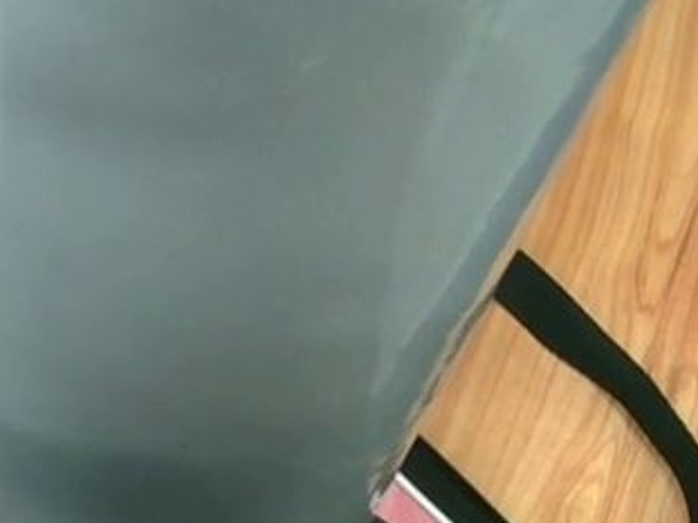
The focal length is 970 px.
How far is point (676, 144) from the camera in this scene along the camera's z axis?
389 mm

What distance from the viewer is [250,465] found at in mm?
65

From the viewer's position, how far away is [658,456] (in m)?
0.350

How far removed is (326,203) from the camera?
0.175ft

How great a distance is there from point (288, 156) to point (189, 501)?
2.8 cm

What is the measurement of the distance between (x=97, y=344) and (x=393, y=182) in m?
0.019

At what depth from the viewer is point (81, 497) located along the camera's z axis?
0.065 metres

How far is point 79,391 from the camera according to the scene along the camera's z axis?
5.9 centimetres

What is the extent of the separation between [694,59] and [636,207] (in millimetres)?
64

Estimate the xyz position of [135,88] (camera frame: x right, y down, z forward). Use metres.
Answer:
(-0.010, -0.008, 0.047)

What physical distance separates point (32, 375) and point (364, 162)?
0.024 m

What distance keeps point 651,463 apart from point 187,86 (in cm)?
32.9

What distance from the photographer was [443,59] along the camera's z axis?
51mm

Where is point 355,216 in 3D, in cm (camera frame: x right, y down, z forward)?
(0.0, -0.2, 5.5)

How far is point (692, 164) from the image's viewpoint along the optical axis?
1.268ft

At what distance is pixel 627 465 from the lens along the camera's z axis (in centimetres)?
34.8

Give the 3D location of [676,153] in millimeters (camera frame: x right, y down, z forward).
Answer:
(114, -38, 388)

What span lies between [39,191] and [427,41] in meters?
0.021
